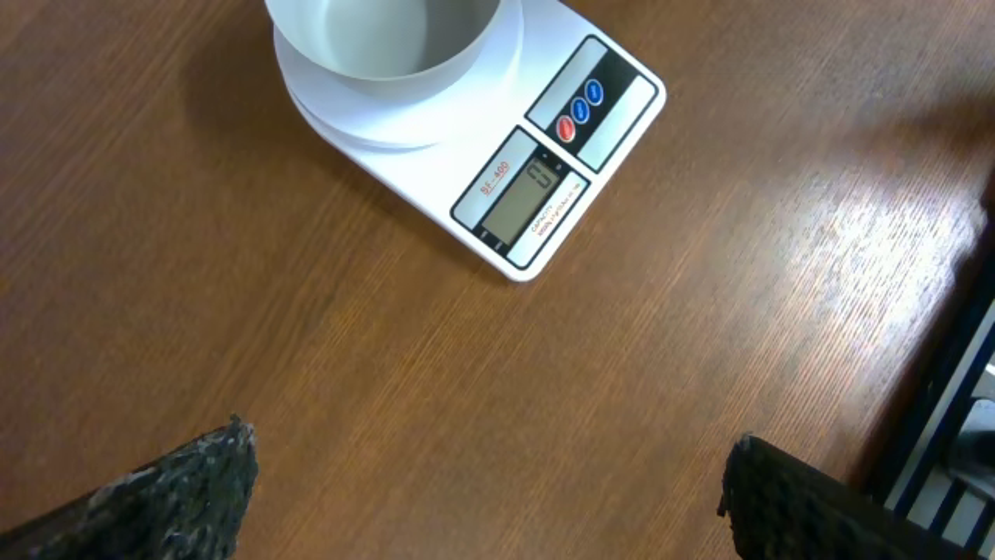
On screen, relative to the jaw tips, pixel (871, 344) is higher.
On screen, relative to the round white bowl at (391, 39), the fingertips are lower.
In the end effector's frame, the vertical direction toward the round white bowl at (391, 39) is up.
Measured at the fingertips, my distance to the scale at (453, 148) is 0.228 metres.
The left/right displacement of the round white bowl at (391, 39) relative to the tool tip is 0.061 metres to the left.
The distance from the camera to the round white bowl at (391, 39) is 0.285 metres.
